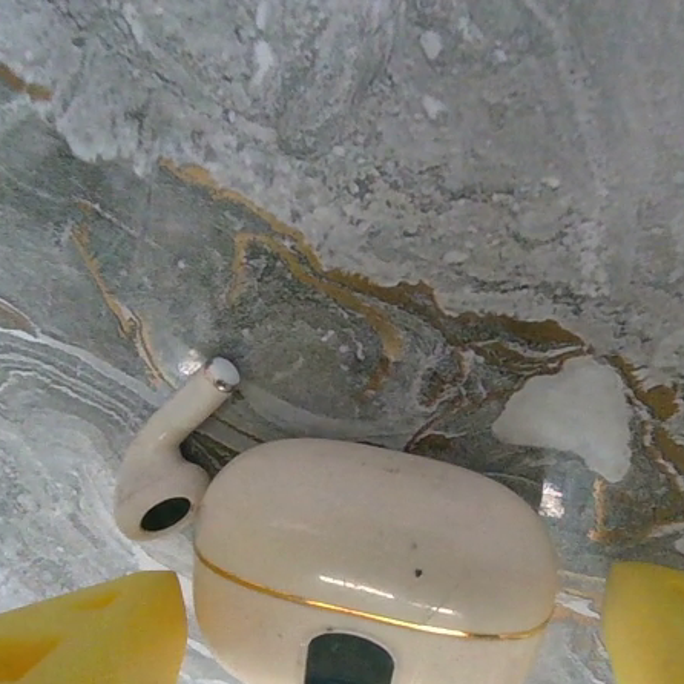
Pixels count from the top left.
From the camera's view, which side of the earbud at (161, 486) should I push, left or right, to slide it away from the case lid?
right

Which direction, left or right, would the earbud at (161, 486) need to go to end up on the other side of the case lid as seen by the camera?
right

